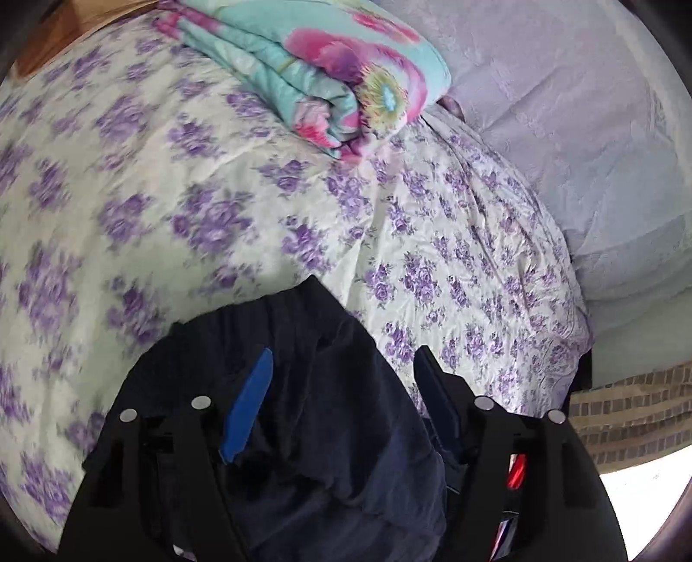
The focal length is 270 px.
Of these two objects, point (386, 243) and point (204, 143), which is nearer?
point (204, 143)

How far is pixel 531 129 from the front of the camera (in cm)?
42.7

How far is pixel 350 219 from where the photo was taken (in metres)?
0.291

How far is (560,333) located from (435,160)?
62.1 cm

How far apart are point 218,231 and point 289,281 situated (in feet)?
0.246

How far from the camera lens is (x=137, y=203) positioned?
0.522 feet

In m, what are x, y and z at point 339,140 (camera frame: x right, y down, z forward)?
(-0.003, -0.166, 0.275)

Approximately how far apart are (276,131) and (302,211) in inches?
4.19

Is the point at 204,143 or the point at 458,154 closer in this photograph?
the point at 204,143

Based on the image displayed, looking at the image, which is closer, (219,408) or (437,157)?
(219,408)

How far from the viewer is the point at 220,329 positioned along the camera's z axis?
0.177 m

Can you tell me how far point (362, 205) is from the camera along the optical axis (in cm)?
30.8

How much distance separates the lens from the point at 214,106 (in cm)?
21.5

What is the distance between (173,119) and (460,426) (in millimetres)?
306

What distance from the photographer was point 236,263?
20.1cm

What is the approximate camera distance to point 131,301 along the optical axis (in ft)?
0.482

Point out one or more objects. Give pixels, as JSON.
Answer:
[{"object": "pale lavender pillow", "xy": [562, 130]}, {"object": "navy pants", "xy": [319, 432]}, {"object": "woven brown mat", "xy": [635, 411]}]

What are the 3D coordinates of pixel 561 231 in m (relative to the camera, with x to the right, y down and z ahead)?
(0.605, -0.145, 0.539)
